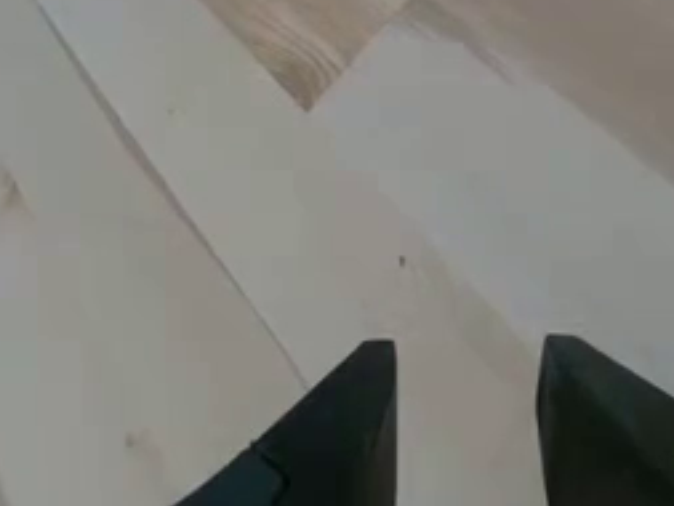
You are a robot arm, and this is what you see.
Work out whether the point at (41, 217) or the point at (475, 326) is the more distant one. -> point at (41, 217)
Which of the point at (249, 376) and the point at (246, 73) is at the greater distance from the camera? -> point at (246, 73)
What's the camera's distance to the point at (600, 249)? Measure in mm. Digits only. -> 171
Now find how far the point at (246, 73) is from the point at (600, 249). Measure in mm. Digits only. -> 120
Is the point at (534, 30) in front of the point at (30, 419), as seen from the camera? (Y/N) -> Y
